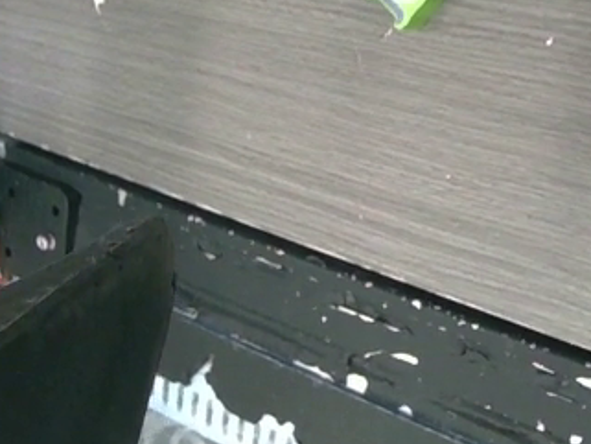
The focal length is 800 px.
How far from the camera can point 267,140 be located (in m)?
0.422

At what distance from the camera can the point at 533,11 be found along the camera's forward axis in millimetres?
325

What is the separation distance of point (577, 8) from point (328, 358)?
218 mm

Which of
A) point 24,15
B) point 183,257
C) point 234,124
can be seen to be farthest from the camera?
point 24,15

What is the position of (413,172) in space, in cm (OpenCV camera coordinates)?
(5.7, -2.4, 37.6)

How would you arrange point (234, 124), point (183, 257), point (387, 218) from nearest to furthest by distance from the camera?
point (387, 218), point (234, 124), point (183, 257)

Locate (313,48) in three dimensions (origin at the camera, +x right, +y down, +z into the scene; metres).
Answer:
(0.010, -0.086, 0.393)

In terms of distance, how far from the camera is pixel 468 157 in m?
0.357

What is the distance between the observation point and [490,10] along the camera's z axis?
336mm

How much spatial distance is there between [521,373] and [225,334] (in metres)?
0.173

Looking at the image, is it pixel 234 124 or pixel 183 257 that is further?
pixel 183 257

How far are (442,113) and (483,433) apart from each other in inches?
6.07

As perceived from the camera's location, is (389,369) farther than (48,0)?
No

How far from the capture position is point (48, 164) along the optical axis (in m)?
0.519

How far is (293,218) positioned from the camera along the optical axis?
422mm

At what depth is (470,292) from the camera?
37.2cm

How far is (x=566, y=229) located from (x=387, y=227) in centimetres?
9.0

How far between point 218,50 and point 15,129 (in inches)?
6.90

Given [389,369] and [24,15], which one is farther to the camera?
[24,15]

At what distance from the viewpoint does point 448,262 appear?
375 mm

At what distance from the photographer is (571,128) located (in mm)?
326

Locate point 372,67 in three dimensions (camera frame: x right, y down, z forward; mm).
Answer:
(38, -74, 376)

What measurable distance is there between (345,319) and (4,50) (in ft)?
0.932
